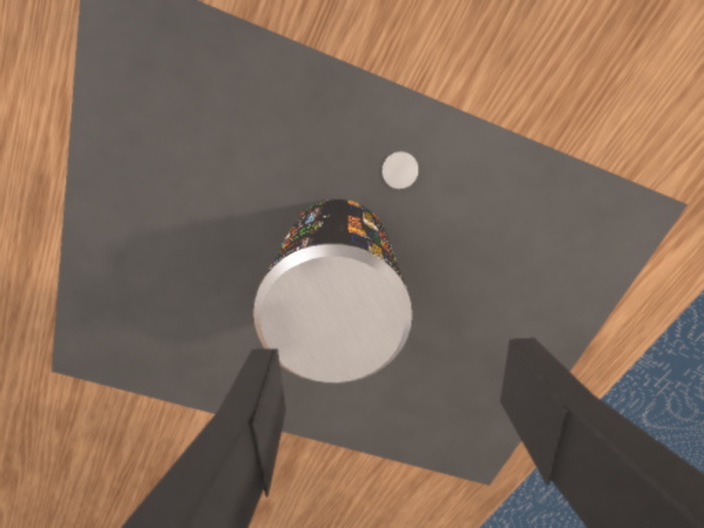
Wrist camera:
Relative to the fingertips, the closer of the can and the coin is the can.
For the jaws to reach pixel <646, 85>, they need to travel 7.1 in to the right, 3.5 in up and 6.7 in forward.
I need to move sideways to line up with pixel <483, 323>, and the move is 3.9 in to the right.
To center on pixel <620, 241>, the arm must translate right.
